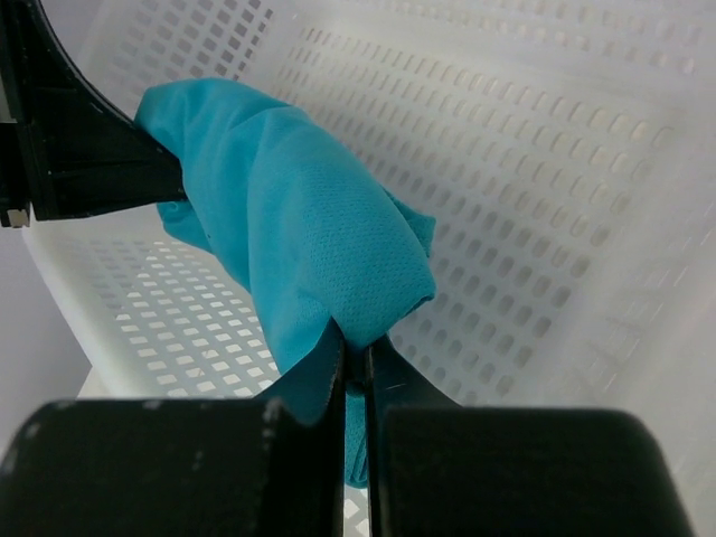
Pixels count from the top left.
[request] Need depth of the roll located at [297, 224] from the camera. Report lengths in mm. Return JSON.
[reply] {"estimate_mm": 140}
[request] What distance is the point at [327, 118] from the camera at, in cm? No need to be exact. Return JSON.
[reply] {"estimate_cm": 32}
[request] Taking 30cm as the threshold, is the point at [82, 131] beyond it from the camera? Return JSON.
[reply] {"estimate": false}
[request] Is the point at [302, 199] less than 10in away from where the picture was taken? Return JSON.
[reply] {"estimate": true}
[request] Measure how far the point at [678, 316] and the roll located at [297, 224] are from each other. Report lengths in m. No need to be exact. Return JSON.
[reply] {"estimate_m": 0.16}
